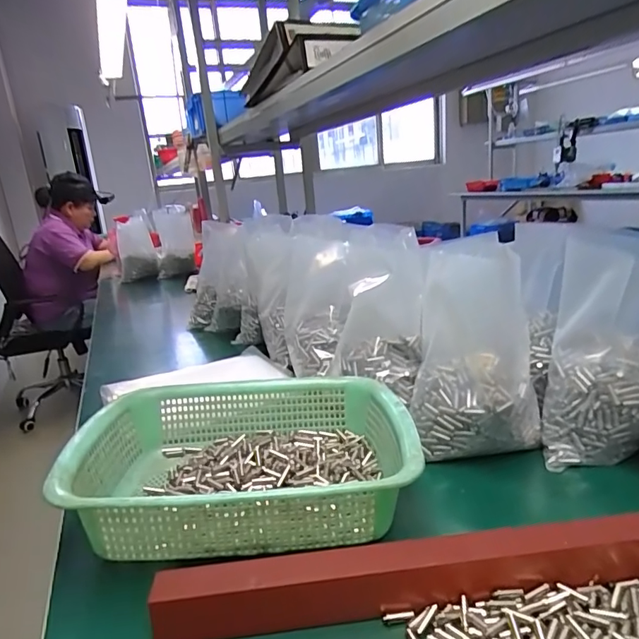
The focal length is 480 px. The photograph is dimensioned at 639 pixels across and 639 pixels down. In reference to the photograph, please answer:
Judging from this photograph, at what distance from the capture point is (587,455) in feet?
1.566

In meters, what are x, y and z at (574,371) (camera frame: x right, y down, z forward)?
(0.258, 0.053, 0.485)

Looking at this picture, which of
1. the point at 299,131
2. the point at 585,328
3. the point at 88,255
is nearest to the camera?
the point at 585,328

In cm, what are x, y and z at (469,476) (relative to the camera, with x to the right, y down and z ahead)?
(15.5, 16.3, 49.5)

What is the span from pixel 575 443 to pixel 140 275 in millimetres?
1535

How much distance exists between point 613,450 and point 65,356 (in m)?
2.466

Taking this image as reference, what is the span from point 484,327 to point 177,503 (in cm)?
35.2

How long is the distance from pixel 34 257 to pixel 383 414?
2.168 metres

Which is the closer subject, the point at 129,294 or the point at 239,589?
the point at 239,589

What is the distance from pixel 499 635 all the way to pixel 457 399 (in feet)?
0.716

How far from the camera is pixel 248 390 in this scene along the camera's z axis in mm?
547

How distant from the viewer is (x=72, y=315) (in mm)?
2263

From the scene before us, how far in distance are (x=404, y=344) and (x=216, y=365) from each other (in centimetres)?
32.4

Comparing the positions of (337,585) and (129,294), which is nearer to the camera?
(337,585)

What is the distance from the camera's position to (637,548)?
34.9cm

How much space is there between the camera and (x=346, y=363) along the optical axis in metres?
0.577

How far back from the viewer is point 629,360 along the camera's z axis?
458 millimetres

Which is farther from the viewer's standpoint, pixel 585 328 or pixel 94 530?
pixel 585 328

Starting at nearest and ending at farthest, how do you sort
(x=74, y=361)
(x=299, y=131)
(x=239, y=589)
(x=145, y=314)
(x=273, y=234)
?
(x=239, y=589)
(x=273, y=234)
(x=145, y=314)
(x=299, y=131)
(x=74, y=361)

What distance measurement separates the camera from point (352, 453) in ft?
1.622

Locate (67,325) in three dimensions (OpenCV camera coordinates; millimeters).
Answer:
(-1203, 30, 2283)

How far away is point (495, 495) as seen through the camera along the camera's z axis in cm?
48.6

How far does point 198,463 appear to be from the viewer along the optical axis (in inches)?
18.74
